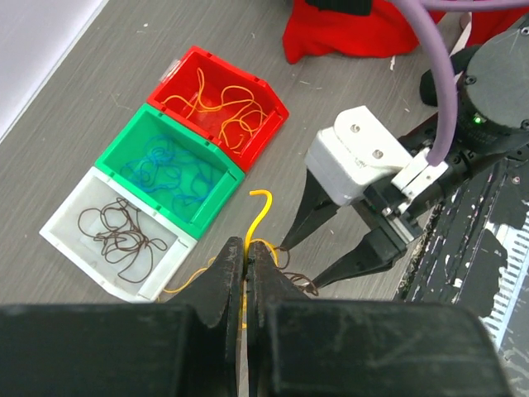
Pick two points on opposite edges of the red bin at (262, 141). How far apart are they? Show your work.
Physical size ≈ 18.5 cm
Opposite edges: (173, 69), (272, 138)
Apparent size = √((272 − 173)² + (138 − 69)²) = 121 px
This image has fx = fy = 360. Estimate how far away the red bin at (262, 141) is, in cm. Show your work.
Depth = focal length × physical size / apparent size = 360 × 18.5 / 121 = 55.0 cm
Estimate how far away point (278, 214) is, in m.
0.545
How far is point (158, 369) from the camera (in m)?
0.031
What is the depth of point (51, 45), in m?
0.663
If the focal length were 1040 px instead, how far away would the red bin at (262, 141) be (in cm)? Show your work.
Depth = focal length × physical size / apparent size = 1040 × 18.5 / 121 = 159.0 cm
